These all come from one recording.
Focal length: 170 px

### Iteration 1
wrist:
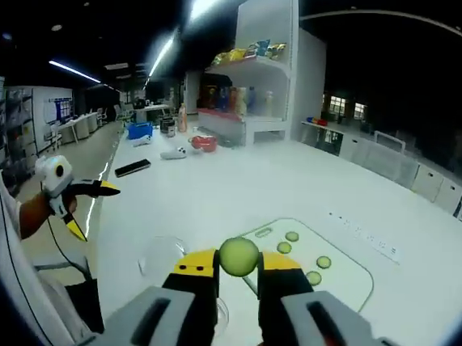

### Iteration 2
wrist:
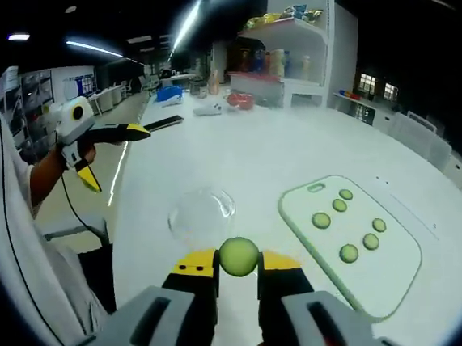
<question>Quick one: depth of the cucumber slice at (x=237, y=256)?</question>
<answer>Roughly 11.1 centimeters</answer>
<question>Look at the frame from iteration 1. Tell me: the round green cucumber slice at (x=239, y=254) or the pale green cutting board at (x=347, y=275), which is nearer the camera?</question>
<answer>The round green cucumber slice</answer>
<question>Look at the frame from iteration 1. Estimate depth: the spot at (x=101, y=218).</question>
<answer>Roughly 35.6 centimeters</answer>
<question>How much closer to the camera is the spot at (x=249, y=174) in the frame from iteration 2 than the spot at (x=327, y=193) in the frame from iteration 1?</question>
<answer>16.6 centimeters</answer>
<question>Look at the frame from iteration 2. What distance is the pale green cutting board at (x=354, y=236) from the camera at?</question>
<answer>Roughly 20.3 centimeters</answer>
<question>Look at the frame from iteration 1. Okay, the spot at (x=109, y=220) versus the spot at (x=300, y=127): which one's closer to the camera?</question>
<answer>The spot at (x=109, y=220)</answer>
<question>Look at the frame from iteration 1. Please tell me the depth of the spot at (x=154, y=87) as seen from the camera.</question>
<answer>Roughly 575.4 centimeters</answer>
